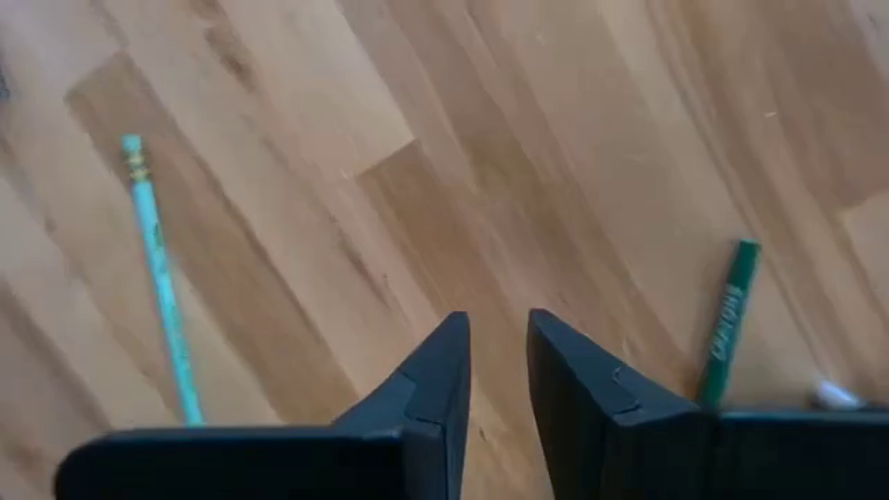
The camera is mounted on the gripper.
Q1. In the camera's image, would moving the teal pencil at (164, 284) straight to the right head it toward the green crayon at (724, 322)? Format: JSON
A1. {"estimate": "yes"}

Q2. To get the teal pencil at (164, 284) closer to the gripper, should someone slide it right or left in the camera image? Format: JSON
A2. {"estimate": "right"}

